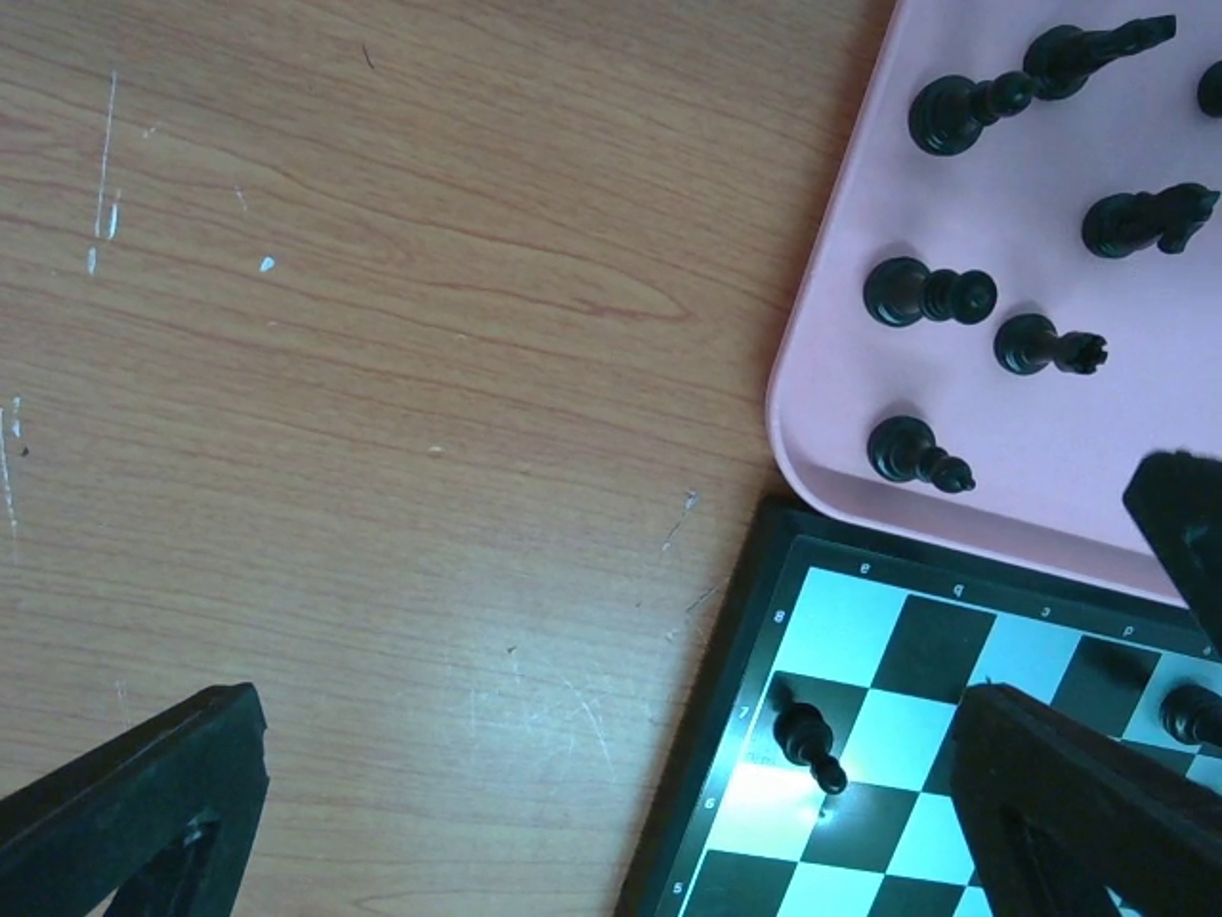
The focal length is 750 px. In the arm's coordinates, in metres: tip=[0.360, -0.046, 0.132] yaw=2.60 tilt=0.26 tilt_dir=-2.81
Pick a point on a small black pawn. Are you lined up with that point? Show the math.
Small black pawn: at (951, 109)
Spot straight below the gripper: (537, 488)
Offset right in the picture ≈ 0.106 m
Offset up in the picture ≈ 0.099 m
Picture right, in the arm's axes = (cos(yaw), sin(yaw)) = (cos(2.60), sin(2.60)) = (-0.857, 0.516)
Picture up, in the arm's axes = (-sin(yaw), cos(yaw)) = (-0.516, -0.857)
Move = offset right × picture right + offset up × picture up = 0.106 × (-0.857, 0.516) + 0.099 × (-0.516, -0.857) = (-0.142, -0.030) m
New position = tip + move = (0.360, -0.046) + (-0.142, -0.030) = (0.218, -0.076) m
Distance to move = √((-0.142)² + (-0.030)²) = 0.145 m
Lined up (within 0.02 m)? 0.145 ≥ 0.02, so no
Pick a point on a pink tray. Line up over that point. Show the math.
Pink tray: at (1054, 444)
Spot straight below the gripper: (537, 488)
Offset right in the picture ≈ 0.159 m
Offset up in the picture ≈ 0.008 m
Picture right, in the arm's axes = (cos(yaw), sin(yaw)) = (cos(2.60), sin(2.60)) = (-0.857, 0.516)
Picture up, in the arm's axes = (-sin(yaw), cos(yaw)) = (-0.516, -0.857)
Move = offset right × picture right + offset up × picture up = 0.159 × (-0.857, 0.516) + 0.008 × (-0.516, -0.857) = (-0.140, 0.075) m
New position = tip + move = (0.360, -0.046) + (-0.140, 0.075) = (0.220, 0.029) m
Distance to move = √((-0.140)² + 0.075²) = 0.159 m
Lined up before the move (within 0.02 m)? 0.159 ≥ 0.02, so no
